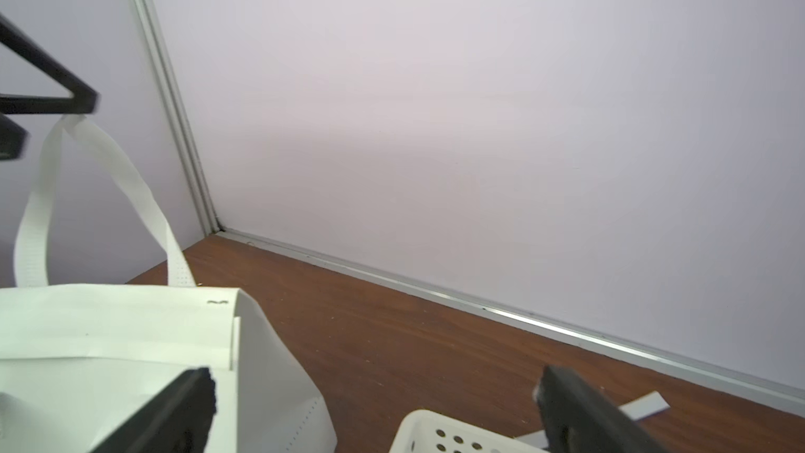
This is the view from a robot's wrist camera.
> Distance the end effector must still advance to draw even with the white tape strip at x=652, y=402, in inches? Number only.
7.0
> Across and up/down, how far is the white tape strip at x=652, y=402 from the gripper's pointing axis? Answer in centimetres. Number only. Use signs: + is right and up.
(30.3, -26.4)
